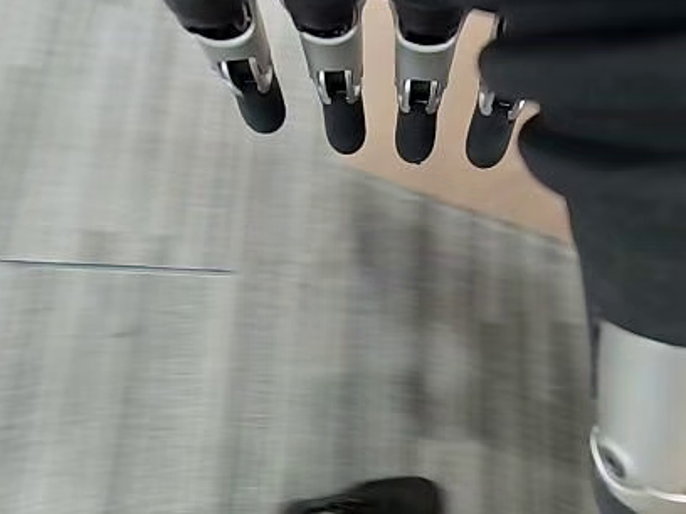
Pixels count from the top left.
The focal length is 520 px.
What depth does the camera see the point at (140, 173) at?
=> About 0.550 meters.
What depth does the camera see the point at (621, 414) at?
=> About 0.063 meters.
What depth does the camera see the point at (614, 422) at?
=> About 0.066 meters.
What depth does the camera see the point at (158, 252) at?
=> About 0.536 meters.
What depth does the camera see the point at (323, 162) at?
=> About 0.586 meters.
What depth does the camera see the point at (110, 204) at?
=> About 0.539 meters.
